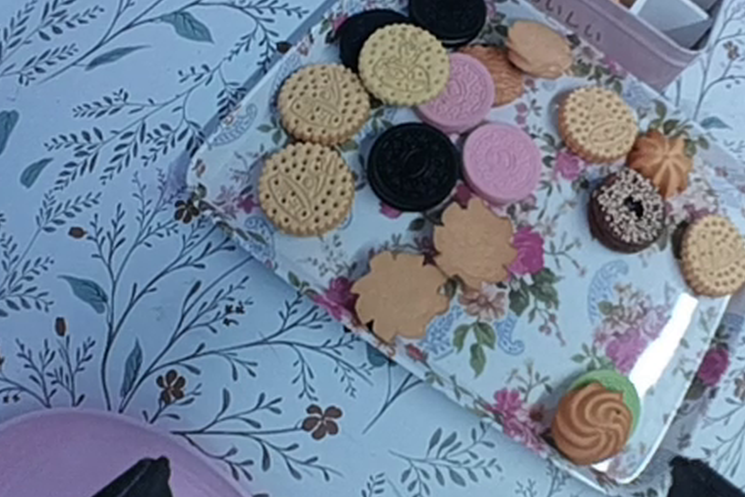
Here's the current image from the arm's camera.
[request] In a left-to-right scan of the image, is the pink plate near column 33, row 469 met before or after the midpoint?
[reply] before
[request] Suppose a camera move to centre the pink plate near column 33, row 469 is too small. Which side of centre will the pink plate near column 33, row 469 still be on, left or right?
[reply] left
